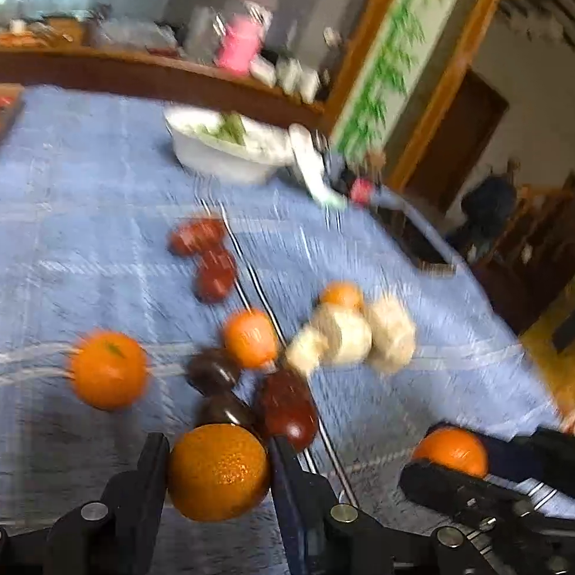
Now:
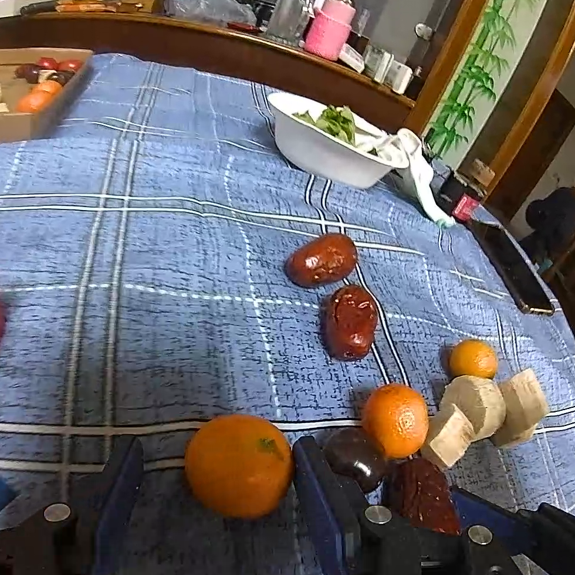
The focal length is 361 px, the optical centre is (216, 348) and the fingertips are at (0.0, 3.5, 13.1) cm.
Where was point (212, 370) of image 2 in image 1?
[103, 315]
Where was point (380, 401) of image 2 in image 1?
[235, 324]
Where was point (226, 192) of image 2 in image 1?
[125, 195]
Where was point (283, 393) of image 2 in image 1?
[159, 328]
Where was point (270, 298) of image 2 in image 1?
[151, 266]
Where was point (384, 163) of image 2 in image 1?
[264, 158]
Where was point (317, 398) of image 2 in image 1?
[188, 331]
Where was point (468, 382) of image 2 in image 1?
[325, 308]
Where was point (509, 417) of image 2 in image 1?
[375, 340]
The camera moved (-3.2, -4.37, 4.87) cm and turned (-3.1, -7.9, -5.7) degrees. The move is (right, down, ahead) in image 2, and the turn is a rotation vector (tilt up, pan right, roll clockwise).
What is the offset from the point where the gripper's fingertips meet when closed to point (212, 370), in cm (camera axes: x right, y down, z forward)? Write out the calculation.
Same point in image 1: (103, 315)
Lens distortion: small
Corrected for the turn = (103, 315) rotated by (3.1, 7.9, 5.7) degrees = (160, 288)
Parallax in y = 288 - 370 = -82 px
Pixels from centre = 288 - 348 = -60 px
Depth = (focal length · move down - pixels from centre · move ahead) / parallax = (361 · (-4.37) - (-60) · 4.87) / (-82) = (-1577.57 - (-292.2)) / (-82) = -1285.37 / (-82) = 15.7 cm
Right of the camera = (x - centre x) · depth / focal length = (212 - 216) · 15.7 / 361 = -0.2 cm
Down from the camera = (y - centre y) · depth / focal length = (370 - 348) · 15.7 / 361 = 1.0 cm
Offset = (right, down, depth) - fingertips = (-0.2, 1.0, 15.7) - (0.0, 3.5, 13.1) = (-0.2, -2.5, 2.6) cm
Between the fingers? no
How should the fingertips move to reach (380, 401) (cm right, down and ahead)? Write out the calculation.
Same point in image 1: (235, 324)
Lens distortion: too large to triangulate
Depth ≈ 13.7 cm
Right of the camera ≈ 6.8 cm
Down from the camera ≈ 2.1 cm
Offset = (right, down, depth) - fingertips = (6.8, 2.1, 13.7) - (0.0, 3.5, 13.1) = (6.8, -1.4, 0.6) cm
Between the fingers? no
